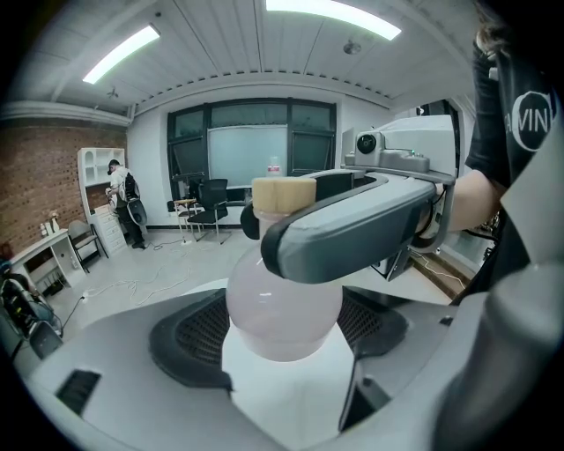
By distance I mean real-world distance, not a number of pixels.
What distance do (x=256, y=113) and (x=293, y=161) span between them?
1236 mm

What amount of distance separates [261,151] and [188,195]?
1.869 m

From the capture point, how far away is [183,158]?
228.3cm

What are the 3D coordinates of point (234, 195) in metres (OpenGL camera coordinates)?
(-0.958, 0.587, -2.623)

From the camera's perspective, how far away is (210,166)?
2.409m

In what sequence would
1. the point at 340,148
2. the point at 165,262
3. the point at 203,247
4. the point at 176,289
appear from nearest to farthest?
the point at 176,289, the point at 165,262, the point at 203,247, the point at 340,148

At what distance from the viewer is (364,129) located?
1973 millimetres

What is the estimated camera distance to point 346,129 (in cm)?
199.2

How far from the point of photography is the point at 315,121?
2.238 metres

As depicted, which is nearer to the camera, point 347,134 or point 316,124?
point 347,134

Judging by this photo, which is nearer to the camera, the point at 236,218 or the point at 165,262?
the point at 165,262

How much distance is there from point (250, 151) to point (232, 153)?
0.374 metres

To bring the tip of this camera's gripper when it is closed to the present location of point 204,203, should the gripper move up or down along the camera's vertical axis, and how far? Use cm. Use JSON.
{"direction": "up", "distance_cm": 39.7}

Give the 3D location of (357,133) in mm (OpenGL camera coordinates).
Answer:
(1184, 1406, -1664)

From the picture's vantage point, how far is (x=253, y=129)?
222.9cm

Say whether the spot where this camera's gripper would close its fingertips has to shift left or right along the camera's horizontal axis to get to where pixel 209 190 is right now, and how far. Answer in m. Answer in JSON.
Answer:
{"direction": "left", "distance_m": 1.197}

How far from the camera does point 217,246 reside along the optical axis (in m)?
1.865

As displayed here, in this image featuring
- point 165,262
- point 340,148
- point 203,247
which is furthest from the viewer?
point 340,148

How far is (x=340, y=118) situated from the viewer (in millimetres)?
1975

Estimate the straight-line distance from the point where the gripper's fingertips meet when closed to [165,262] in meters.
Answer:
2.086

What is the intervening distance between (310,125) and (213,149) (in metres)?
2.001

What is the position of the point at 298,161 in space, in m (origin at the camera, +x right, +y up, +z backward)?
(0.340, 1.238, -2.495)

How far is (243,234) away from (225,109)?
2.534 meters

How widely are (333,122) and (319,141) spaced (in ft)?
1.686

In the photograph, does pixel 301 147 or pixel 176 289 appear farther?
pixel 301 147

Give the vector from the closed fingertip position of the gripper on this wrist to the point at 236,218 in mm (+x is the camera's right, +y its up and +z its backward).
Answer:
(-879, 160, -2399)

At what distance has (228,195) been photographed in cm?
261.7
